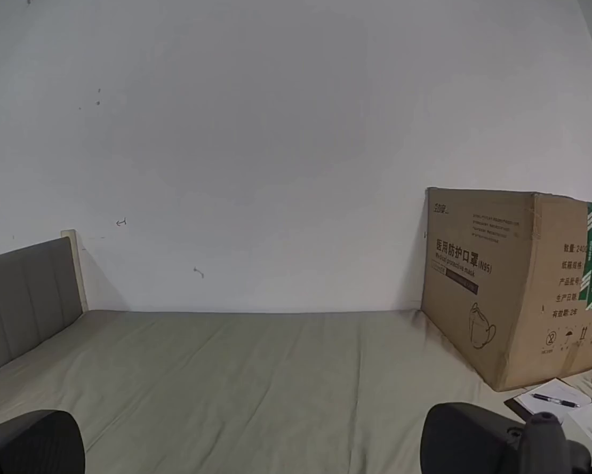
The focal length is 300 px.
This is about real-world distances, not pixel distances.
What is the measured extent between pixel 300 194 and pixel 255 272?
350 millimetres

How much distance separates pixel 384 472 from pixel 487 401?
35.3 centimetres

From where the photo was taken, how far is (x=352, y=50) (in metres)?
1.061

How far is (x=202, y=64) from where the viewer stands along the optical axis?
105.1 centimetres

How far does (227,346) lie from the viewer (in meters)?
0.880

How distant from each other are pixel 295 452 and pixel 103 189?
3.933 feet

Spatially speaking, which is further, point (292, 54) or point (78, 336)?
point (292, 54)

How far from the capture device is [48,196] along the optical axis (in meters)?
1.079

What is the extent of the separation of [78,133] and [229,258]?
0.883 m

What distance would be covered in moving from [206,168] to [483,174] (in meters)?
1.143

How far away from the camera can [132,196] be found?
3.643 feet

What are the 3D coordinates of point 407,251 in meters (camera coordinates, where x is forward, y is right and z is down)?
(1.184, 0.451, 0.052)

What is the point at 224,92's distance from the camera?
107.4cm

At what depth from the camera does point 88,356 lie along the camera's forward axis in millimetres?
743

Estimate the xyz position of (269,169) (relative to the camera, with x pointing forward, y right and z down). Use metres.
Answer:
(1.123, -0.097, -0.254)

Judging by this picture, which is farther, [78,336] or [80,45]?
[80,45]

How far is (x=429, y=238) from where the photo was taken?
1.154 metres

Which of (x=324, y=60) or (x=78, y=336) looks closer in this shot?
(x=78, y=336)

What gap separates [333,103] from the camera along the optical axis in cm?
109.4

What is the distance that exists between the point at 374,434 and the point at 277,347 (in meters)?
0.435

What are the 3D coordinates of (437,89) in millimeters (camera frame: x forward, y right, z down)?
(1089, 591, -603)
